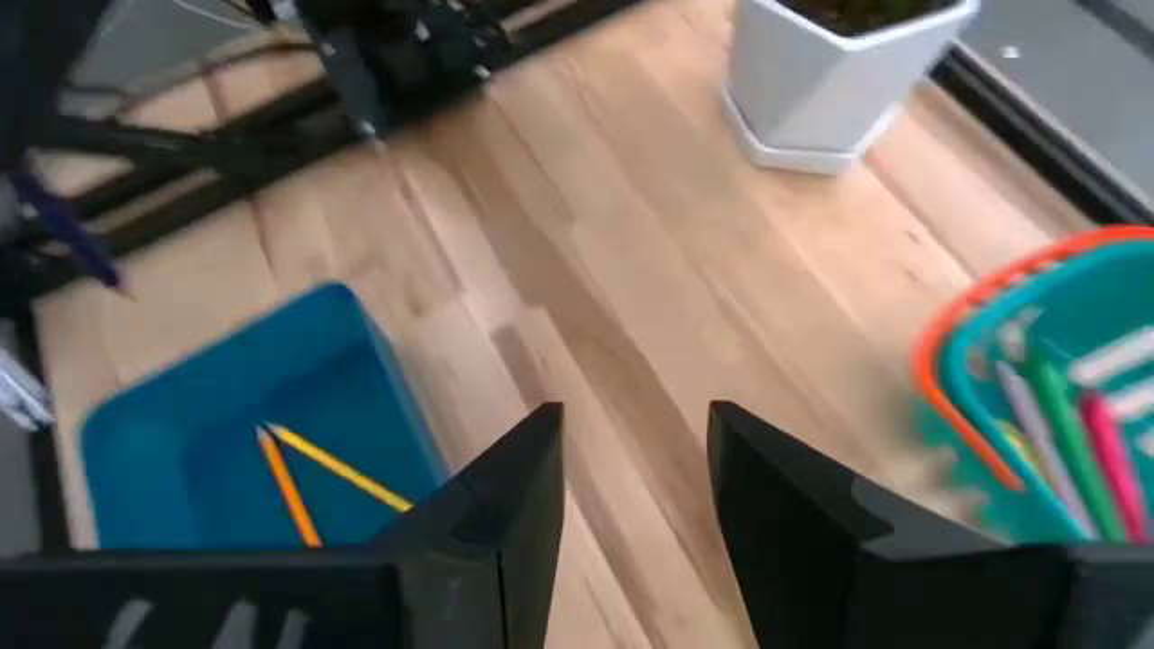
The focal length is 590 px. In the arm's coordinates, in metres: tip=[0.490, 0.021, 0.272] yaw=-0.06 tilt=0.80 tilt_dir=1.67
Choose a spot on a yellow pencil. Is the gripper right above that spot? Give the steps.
Yellow pencil: pixel (285, 435)
Where the gripper would land: (674, 540)
Error right in the image: about -0.269 m
Error up in the image: about 0.070 m
Image right, in the arm's axes = (cos(yaw), sin(yaw)) = (cos(-0.06), sin(-0.06)) = (0.998, -0.060)
Image up, in the arm's axes = (-sin(yaw), cos(yaw)) = (0.060, 0.998)
Move = error right * image right + error up * image up = -0.269 * (0.998, -0.060) + 0.070 * (0.060, 0.998) = (-0.264, 0.086) m
Target = tip + move = (0.490, 0.021) + (-0.264, 0.086) = (0.226, 0.107) m
Length of the move = sqrt((-0.264)^2 + 0.086^2) = 0.278 m
Lined up (within 0.02 m)? 0.278 >= 0.02, so no
